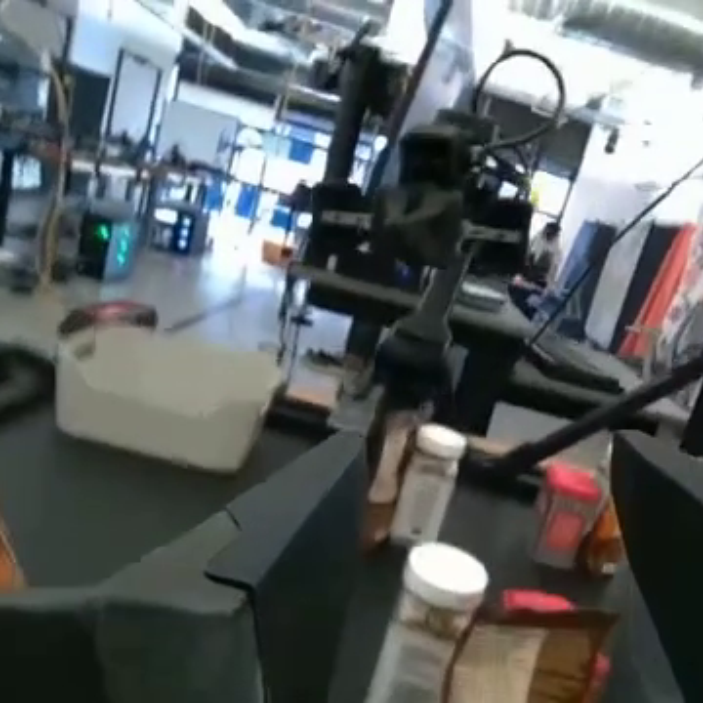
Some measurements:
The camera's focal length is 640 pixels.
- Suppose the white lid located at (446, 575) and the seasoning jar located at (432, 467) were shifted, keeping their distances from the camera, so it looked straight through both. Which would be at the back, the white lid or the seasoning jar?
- the seasoning jar
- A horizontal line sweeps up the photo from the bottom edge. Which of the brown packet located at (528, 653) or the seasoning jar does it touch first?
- the brown packet
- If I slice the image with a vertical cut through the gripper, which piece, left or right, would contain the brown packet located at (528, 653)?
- right
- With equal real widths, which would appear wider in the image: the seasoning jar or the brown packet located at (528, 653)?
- the brown packet
